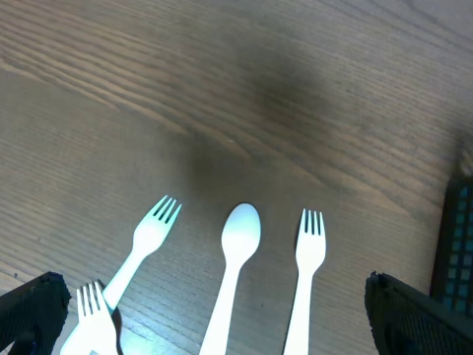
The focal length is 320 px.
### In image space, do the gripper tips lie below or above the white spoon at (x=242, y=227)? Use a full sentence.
The gripper tips appear below the white spoon at (x=242, y=227) in the image.

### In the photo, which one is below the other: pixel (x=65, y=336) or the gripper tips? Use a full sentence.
Pixel (x=65, y=336) appears below the gripper tips in the photo.

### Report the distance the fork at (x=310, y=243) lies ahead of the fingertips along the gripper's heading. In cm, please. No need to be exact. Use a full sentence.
The axial distance from the jaws to the fork at (x=310, y=243) is 16 centimetres.

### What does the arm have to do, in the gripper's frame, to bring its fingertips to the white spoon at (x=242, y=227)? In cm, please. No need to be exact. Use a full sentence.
The fingertips will meet the white spoon at (x=242, y=227) after a gripper-frame move of 3 centimetres right, 9 centimetres down and 16 centimetres forward.

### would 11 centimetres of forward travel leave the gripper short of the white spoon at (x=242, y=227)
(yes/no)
Yes.

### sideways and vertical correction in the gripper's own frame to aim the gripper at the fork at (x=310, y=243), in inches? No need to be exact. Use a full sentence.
To center the fork at (x=310, y=243) on the tool axis, the gripper moves 3 inches right and 4 inches down.

